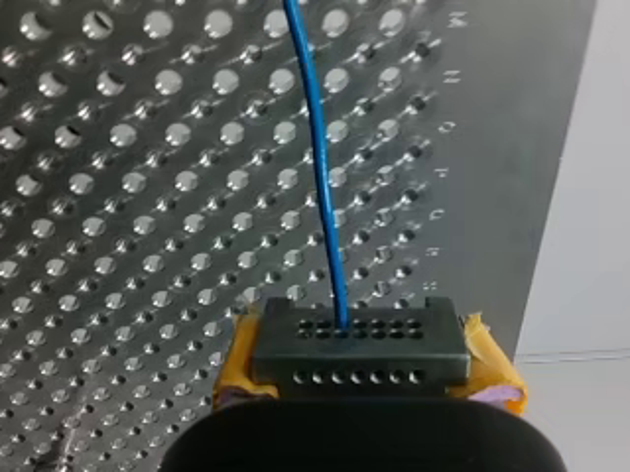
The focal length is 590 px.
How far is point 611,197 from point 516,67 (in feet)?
2.89

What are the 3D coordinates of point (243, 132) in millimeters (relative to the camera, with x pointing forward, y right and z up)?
(229, -27, 39)

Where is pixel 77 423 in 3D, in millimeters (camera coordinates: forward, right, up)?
(317, -124, -99)

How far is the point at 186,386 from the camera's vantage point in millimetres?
305

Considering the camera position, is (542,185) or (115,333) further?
(115,333)

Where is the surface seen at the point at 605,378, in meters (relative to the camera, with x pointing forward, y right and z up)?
(1.176, 0.592, -0.291)

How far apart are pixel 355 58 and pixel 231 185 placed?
0.07 meters

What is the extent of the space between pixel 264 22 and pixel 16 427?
247mm

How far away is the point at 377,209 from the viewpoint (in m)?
0.25

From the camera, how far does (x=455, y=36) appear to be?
0.21 meters

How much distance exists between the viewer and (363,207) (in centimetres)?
24.9

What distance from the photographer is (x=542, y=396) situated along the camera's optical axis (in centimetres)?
114.3

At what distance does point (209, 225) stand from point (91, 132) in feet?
0.19

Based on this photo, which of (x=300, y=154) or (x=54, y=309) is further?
(x=54, y=309)

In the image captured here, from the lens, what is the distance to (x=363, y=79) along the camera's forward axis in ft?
0.72

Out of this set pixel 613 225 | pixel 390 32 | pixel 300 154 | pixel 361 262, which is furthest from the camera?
pixel 613 225

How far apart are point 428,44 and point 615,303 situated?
111.1 centimetres

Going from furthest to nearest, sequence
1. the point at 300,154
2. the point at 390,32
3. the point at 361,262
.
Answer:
the point at 361,262 → the point at 300,154 → the point at 390,32

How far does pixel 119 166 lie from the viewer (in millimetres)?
235

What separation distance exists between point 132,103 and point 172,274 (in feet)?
0.26

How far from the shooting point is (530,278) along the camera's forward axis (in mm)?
274

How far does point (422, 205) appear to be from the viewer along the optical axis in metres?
0.25
